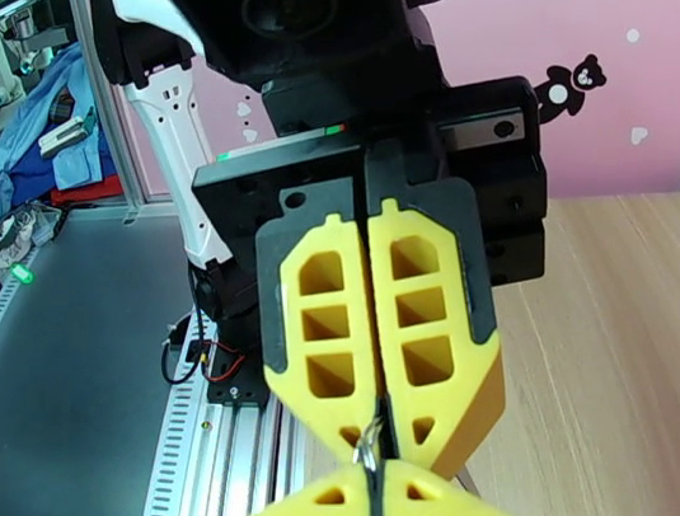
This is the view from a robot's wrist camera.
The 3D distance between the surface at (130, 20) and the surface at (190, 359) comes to 39 cm.
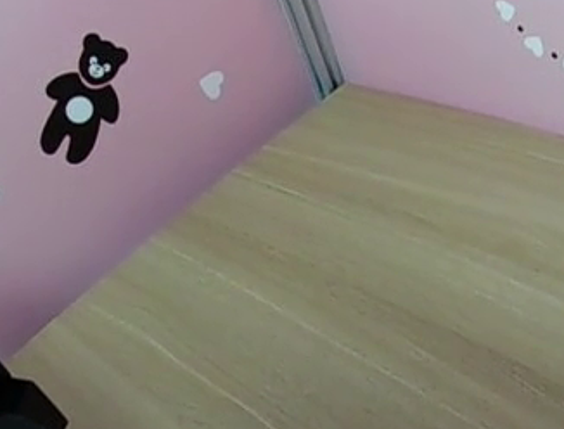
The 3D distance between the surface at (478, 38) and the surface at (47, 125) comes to 48 cm.
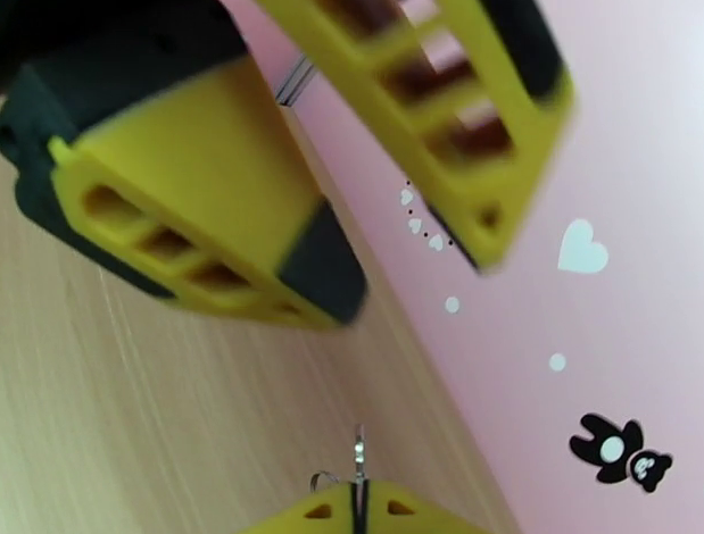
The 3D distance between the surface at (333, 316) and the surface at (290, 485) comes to 40 cm.
